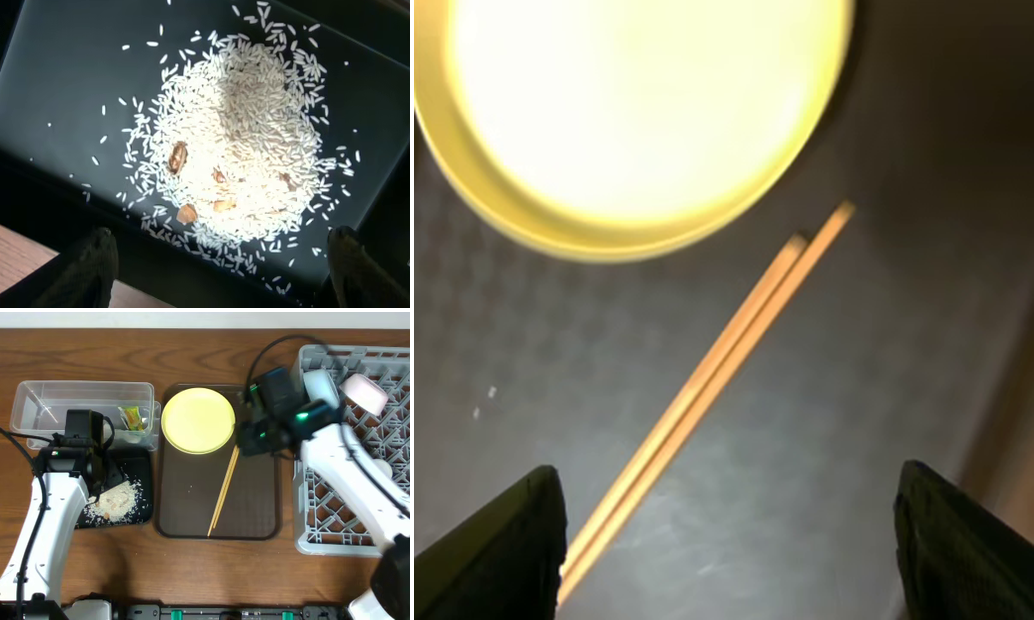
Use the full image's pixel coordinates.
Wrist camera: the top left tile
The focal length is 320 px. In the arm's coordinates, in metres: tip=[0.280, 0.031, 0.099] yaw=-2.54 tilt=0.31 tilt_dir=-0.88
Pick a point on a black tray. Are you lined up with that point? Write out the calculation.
Black tray: pixel (48, 69)
Going straight down, the gripper lands at: (222, 161)
Gap right in the image ≈ -0.110 m
Gap up in the image ≈ 0.055 m
Image right, in the arm's axes = (cos(yaw), sin(yaw)) = (cos(-2.54), sin(-2.54)) = (-0.824, -0.566)
Image up, in the arm's axes = (-sin(yaw), cos(yaw)) = (0.566, -0.824)
Move = gap right × image right + gap up × image up = -0.110 × (-0.824, -0.566) + 0.055 × (0.566, -0.824) = (0.122, 0.017) m
New position = tip + move = (0.280, 0.031) + (0.122, 0.017) = (0.402, 0.048) m
Distance to move = √(0.122² + 0.017²) = 0.123 m
Lined up (within 0.02 m)? 0.123 ≥ 0.02, so no
